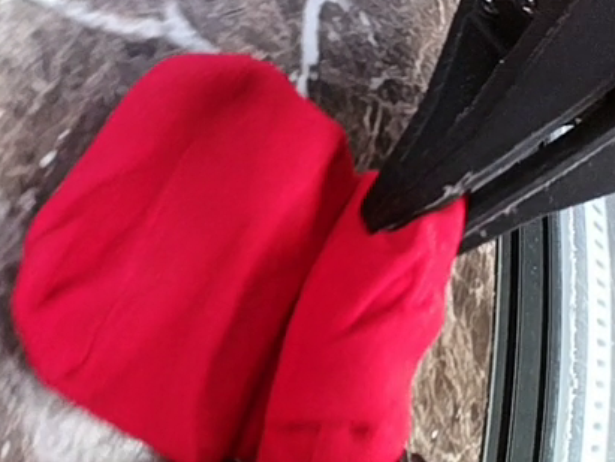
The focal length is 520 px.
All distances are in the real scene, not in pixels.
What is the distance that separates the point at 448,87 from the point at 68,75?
0.087 meters

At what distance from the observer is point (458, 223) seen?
0.106 metres

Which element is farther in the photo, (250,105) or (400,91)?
(400,91)

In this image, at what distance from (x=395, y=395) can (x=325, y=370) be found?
13 mm

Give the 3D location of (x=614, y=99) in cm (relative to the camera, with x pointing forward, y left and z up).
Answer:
(8.8, -6.2, 2.6)

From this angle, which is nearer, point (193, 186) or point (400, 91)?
point (193, 186)

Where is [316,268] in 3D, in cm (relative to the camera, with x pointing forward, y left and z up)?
(10.7, -0.2, -0.8)

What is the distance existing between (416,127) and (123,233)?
7.1 cm

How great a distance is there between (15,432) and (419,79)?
157mm

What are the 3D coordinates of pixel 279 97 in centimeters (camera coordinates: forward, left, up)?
(11.1, 0.6, 2.9)

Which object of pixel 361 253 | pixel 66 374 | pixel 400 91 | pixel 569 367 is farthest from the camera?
pixel 569 367

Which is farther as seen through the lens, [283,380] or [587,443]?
[587,443]

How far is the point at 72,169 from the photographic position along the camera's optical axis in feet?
0.294

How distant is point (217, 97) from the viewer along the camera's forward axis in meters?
0.102

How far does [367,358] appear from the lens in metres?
0.086

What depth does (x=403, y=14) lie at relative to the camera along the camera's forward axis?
0.570 ft

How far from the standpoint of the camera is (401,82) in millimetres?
163

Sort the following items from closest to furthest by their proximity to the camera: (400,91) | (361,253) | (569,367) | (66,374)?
(66,374)
(361,253)
(400,91)
(569,367)

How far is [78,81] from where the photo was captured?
0.306ft

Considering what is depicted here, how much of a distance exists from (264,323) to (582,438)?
0.621 feet

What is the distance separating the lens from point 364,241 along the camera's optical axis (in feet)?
0.350

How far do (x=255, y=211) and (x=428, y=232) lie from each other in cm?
3.5

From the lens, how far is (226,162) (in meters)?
0.102
